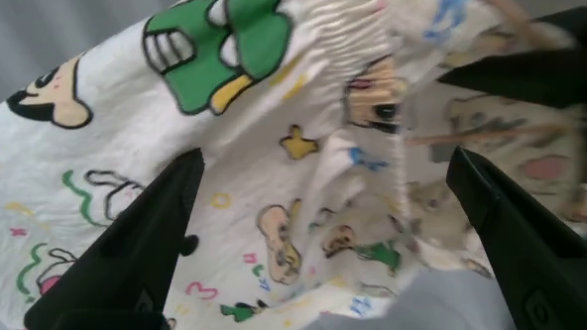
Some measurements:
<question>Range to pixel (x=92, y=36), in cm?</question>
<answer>Estimated at 99 cm.</answer>
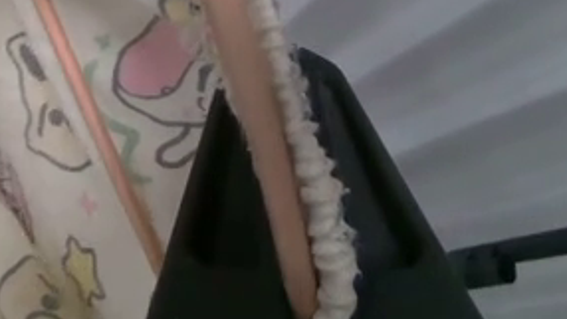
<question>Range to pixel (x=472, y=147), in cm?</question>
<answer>Estimated at 130 cm.</answer>
